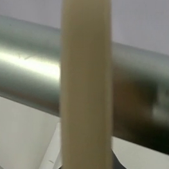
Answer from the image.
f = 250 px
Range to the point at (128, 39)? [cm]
43.5

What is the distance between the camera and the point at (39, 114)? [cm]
62.4

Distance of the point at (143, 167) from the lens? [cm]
51.2

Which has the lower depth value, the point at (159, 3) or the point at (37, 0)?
point at (159, 3)

